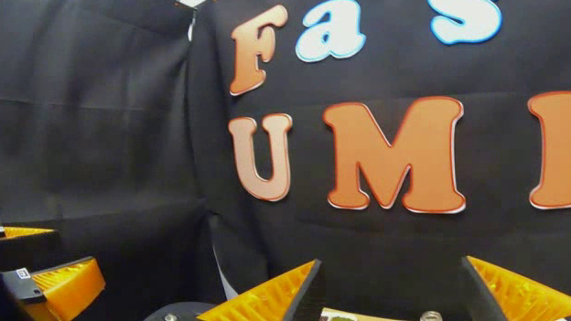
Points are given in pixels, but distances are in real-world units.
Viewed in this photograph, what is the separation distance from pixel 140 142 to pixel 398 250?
0.953m

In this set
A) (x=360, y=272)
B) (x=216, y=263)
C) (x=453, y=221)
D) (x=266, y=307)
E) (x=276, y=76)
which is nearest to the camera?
(x=266, y=307)

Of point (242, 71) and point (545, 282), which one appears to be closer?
point (545, 282)

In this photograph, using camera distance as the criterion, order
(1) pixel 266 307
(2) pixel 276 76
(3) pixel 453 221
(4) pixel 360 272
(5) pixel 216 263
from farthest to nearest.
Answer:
(5) pixel 216 263
(2) pixel 276 76
(4) pixel 360 272
(3) pixel 453 221
(1) pixel 266 307

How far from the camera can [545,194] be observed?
0.439 m

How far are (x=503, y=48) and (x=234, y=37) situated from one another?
2.830 ft

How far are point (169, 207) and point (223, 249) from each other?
26.7cm

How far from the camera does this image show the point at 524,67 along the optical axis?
440 mm

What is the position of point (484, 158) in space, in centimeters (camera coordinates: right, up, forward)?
(41.9, -0.4, 51.8)

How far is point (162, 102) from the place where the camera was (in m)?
1.088

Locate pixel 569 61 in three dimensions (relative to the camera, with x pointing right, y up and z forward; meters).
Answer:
(0.598, 0.242, 0.371)

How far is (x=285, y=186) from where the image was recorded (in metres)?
0.848

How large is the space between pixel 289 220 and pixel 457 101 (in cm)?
59.6

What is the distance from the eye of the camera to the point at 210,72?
3.350 ft

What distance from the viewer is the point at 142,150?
3.339 ft

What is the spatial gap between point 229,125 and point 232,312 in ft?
3.038

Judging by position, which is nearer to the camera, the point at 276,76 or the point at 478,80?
the point at 478,80

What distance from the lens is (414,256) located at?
0.639m

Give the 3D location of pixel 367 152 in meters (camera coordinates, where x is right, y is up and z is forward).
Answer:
(0.196, 0.022, 0.682)

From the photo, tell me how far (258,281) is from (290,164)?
52.7 centimetres

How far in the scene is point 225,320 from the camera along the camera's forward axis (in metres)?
0.096

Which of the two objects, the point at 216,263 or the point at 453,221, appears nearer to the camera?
the point at 453,221

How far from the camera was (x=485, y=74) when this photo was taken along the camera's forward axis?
1.629 ft
